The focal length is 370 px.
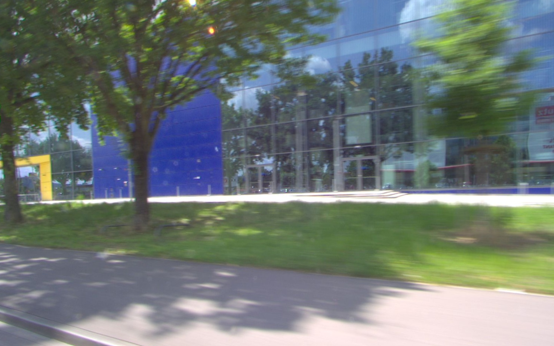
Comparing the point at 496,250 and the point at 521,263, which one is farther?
the point at 496,250

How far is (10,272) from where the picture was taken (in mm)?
6946

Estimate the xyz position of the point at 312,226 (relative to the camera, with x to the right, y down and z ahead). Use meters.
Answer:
(0.89, 1.29, 9.02)

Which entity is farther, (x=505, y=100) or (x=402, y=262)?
(x=505, y=100)

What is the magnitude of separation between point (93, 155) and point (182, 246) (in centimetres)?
3550

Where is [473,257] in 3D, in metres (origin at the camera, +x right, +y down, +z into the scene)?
(3.07, 1.27, 5.58)

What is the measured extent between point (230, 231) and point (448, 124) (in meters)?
6.18

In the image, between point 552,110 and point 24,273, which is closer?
point 24,273

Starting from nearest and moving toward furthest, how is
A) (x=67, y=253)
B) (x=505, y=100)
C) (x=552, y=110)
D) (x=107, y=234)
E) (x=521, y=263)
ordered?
(x=521, y=263) < (x=505, y=100) < (x=67, y=253) < (x=107, y=234) < (x=552, y=110)

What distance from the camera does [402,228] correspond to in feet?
28.5

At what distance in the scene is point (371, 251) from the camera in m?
6.77

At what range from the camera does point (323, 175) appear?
45.0 m

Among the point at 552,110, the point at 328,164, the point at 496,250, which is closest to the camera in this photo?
the point at 496,250

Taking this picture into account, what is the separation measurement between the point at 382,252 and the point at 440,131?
3.36 metres

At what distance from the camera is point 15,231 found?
1360 cm

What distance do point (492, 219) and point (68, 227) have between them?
13.6 m

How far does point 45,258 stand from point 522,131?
23.0m

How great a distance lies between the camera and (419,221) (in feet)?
30.0

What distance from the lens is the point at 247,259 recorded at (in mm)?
6751

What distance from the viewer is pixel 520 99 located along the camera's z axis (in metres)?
6.91

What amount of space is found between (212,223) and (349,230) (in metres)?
5.70

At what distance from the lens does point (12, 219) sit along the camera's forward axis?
16.0 meters

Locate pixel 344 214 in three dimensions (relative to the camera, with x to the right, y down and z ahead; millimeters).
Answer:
(1986, 1164, 10632)
